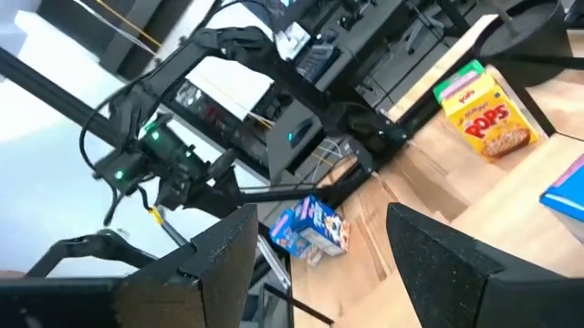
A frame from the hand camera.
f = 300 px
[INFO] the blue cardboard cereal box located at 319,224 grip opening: 7.9 centimetres.
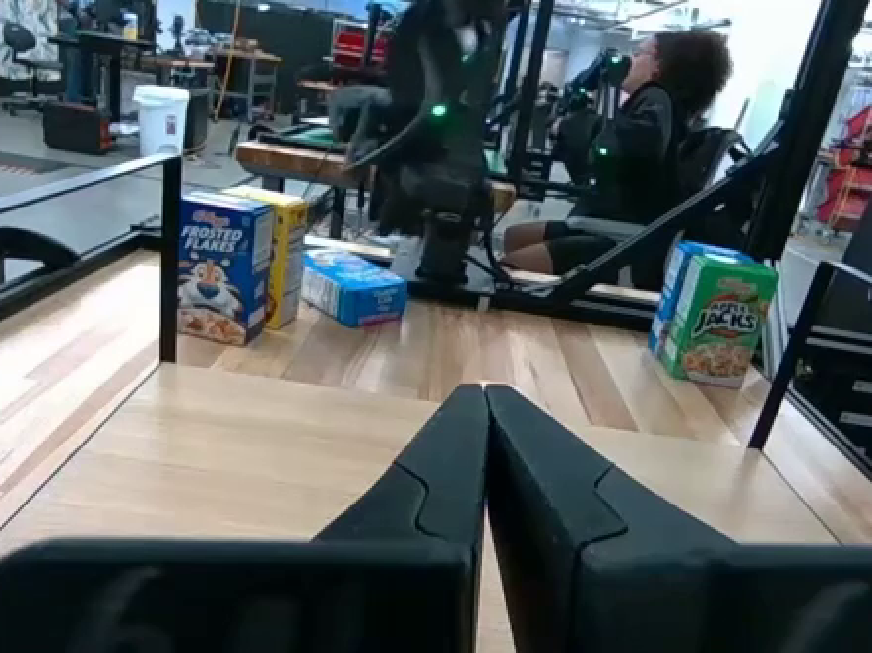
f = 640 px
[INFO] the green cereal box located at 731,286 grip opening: 8.3 centimetres.
